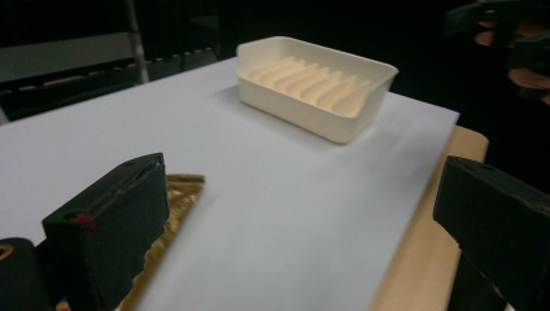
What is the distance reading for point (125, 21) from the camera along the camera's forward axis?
1.864m

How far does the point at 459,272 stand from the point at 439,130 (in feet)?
0.861

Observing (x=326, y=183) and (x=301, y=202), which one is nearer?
(x=301, y=202)

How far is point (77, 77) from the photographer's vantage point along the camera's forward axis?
1.960 meters

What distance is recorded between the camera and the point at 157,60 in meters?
2.408

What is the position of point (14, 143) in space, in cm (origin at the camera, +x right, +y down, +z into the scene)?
(-33.1, -1.6, 35.6)

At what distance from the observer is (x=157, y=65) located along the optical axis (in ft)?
7.757

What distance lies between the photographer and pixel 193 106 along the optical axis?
47.5 cm

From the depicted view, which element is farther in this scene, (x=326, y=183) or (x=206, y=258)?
(x=326, y=183)

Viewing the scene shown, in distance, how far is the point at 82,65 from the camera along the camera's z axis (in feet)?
5.146

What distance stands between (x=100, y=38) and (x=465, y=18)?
5.938ft

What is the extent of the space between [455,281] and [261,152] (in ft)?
0.866

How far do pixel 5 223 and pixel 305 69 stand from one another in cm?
43.1

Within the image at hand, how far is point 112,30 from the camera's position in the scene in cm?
184.9

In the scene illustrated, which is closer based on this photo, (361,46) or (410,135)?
(410,135)

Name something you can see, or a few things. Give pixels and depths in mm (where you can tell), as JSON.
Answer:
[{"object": "packet", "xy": [174, 200]}, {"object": "tray", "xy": [318, 83], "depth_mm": 440}]

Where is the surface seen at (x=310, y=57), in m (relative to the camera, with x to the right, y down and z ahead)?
(0.065, -0.180, 0.517)

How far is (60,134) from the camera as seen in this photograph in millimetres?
381
